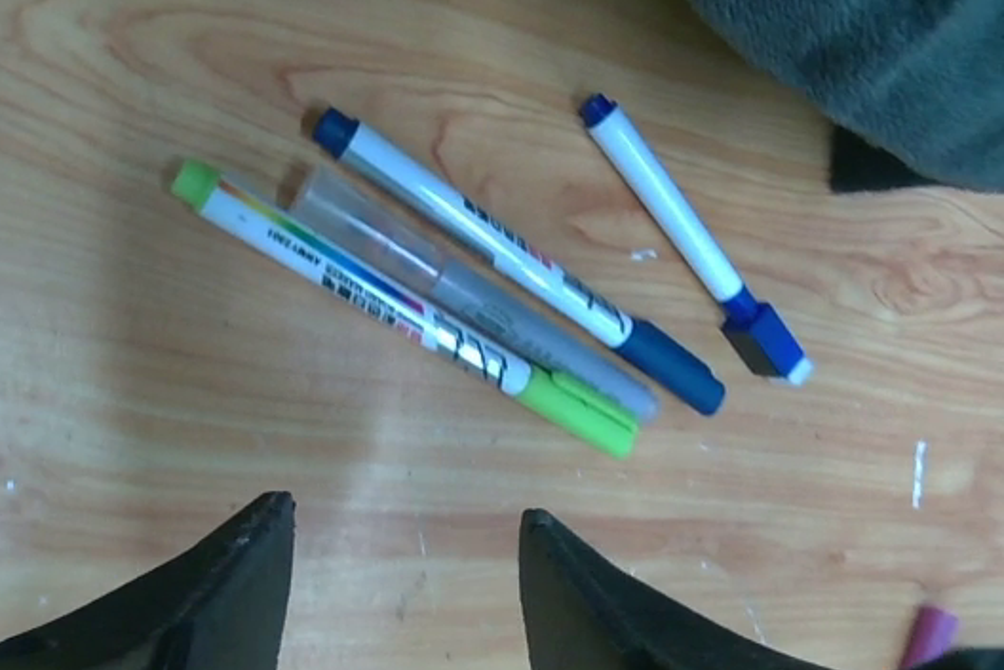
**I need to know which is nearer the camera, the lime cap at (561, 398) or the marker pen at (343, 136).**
the marker pen

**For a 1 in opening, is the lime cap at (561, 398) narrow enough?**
yes

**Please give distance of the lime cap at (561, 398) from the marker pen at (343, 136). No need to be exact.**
3 in

